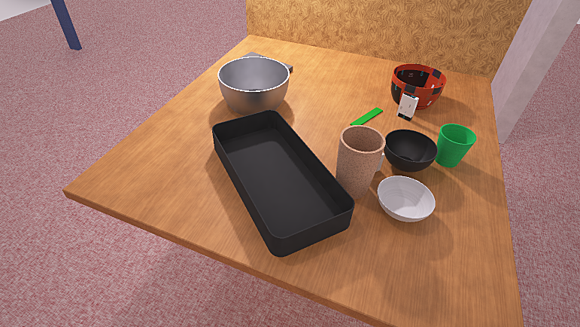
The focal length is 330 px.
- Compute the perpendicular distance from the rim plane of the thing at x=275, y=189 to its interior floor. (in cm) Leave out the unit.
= 6.1
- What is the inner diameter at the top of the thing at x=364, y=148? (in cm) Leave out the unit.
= 8.3
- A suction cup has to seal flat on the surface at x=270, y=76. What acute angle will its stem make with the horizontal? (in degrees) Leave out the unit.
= 15
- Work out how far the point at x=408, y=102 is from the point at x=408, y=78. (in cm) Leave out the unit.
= 18.5
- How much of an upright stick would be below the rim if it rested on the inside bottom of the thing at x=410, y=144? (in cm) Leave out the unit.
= 6.1
